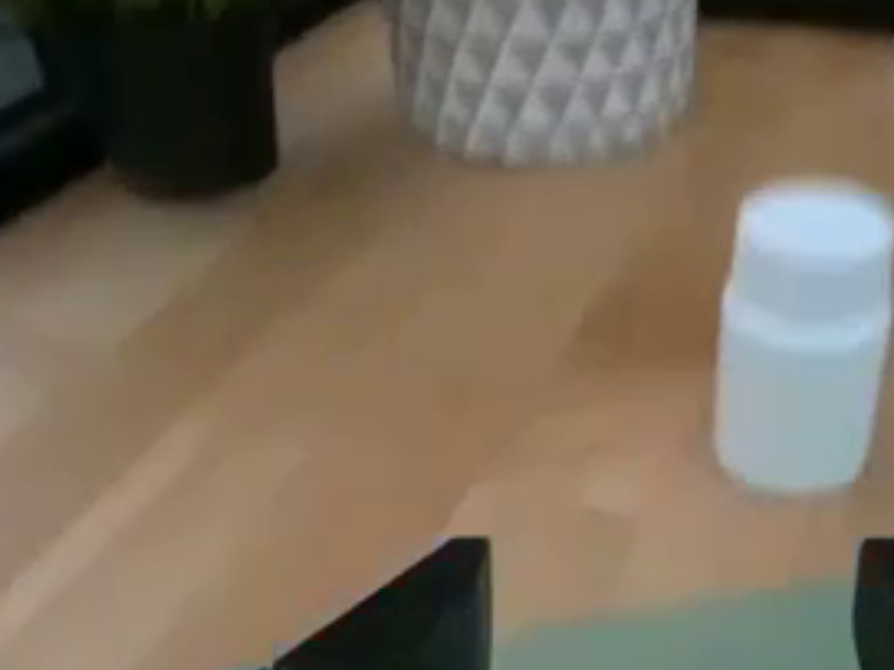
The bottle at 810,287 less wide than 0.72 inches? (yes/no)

No

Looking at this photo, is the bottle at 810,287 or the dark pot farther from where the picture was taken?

Between the bottle at 810,287 and the dark pot, the object deeper in the scene is the dark pot.

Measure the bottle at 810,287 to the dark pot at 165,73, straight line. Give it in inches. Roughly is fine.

The Euclidean distance from the bottle at 810,287 to the dark pot at 165,73 measures 10 inches.

